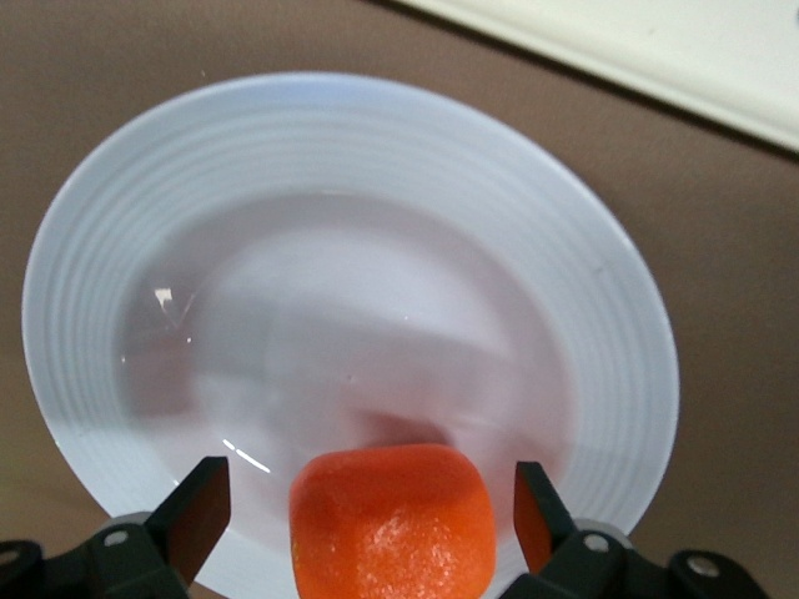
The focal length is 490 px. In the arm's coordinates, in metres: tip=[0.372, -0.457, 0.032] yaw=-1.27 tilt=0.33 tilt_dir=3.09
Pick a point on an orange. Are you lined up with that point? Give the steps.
Orange: at (392, 523)
Spot straight below the gripper: (373, 487)
Offset right in the picture ≈ 0.009 m
Offset up in the picture ≈ 0.007 m, ignoring height (the point only appears below the landing spot because of the viewpoint)
Picture right, in the arm's axes = (cos(yaw), sin(yaw)) = (cos(-1.27), sin(-1.27)) = (0.296, -0.955)
Picture up, in the arm's axes = (-sin(yaw), cos(yaw)) = (0.955, 0.296)
Move = offset right · picture right + offset up · picture up = 0.009 · (0.296, -0.955) + 0.007 · (0.955, 0.296) = (0.009, -0.007) m
New position = tip + move = (0.372, -0.457) + (0.009, -0.007) = (0.381, -0.464) m
Distance to move = √(0.009² + (-0.007)²) = 0.011 m
Lined up (within 0.02 m)? 0.011 < 0.02, so yes
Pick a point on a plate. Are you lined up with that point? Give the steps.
Plate: at (295, 267)
Spot straight below the gripper: (373, 487)
Offset right in the picture ≈ -0.027 m
Offset up in the picture ≈ 0.070 m
Picture right, in the arm's axes = (cos(yaw), sin(yaw)) = (cos(-1.27), sin(-1.27)) = (0.296, -0.955)
Picture up, in the arm's axes = (-sin(yaw), cos(yaw)) = (0.955, 0.296)
Move = offset right · picture right + offset up · picture up = -0.027 · (0.296, -0.955) + 0.070 · (0.955, 0.296) = (0.059, 0.047) m
New position = tip + move = (0.372, -0.457) + (0.059, 0.047) = (0.431, -0.410) m
Distance to move = √(0.059² + 0.047²) = 0.075 m
Lined up (within 0.02 m)? 0.075 ≥ 0.02, so no
